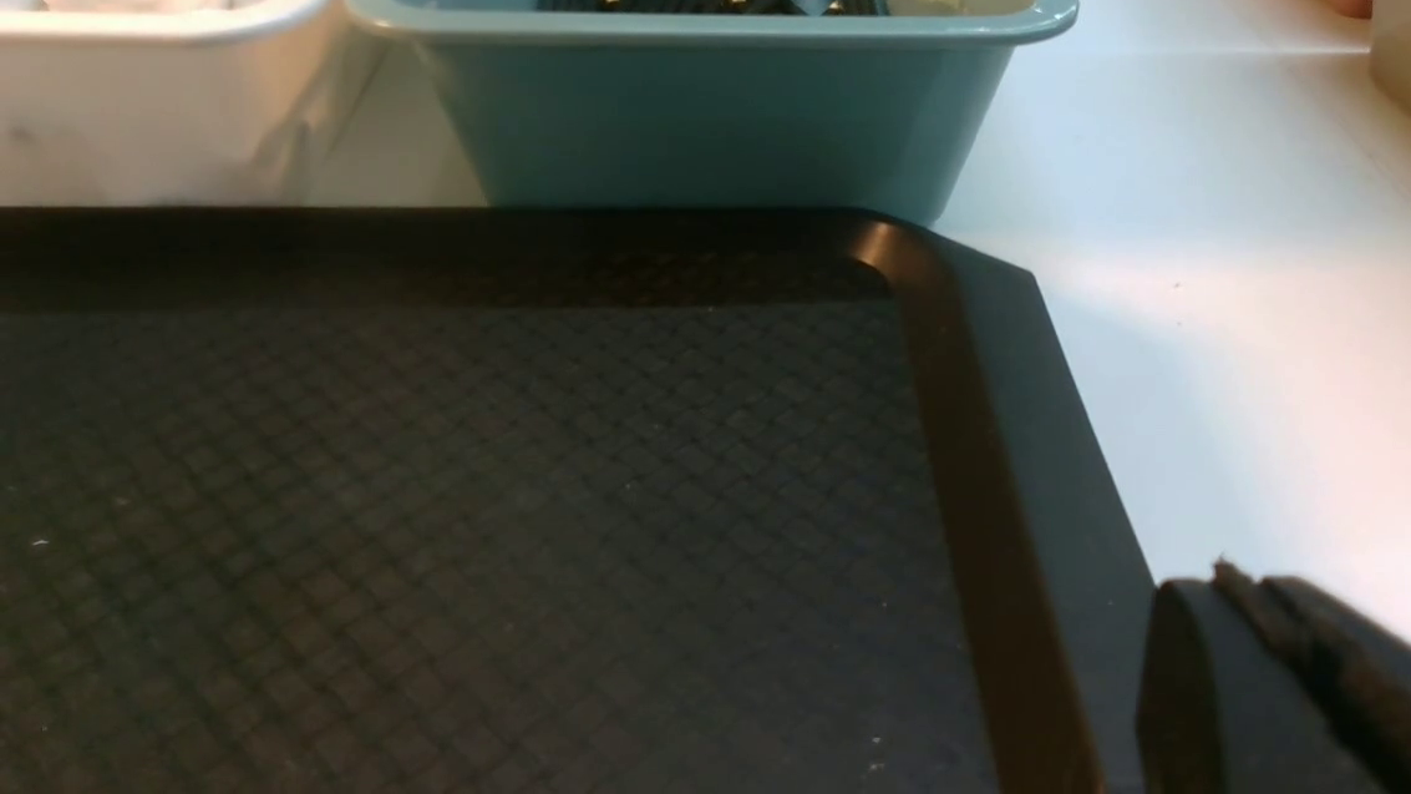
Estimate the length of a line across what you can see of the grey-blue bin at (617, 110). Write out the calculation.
Real span ≈ 17.9 cm
Opposite edges: (422, 59), (1008, 59)
Apparent span = 1008 - 422 = 586 px
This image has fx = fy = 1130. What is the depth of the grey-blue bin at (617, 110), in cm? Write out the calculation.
Depth = focal length · real span / apparent span = 1130 · 17.9 / 586 = 34.5 cm
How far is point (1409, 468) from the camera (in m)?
0.32
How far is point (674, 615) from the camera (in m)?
0.27
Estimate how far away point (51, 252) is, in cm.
37.9
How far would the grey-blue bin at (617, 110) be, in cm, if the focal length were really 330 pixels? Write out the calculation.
Depth = focal length · real span / apparent span = 330 · 17.9 / 586 = 10.1 cm
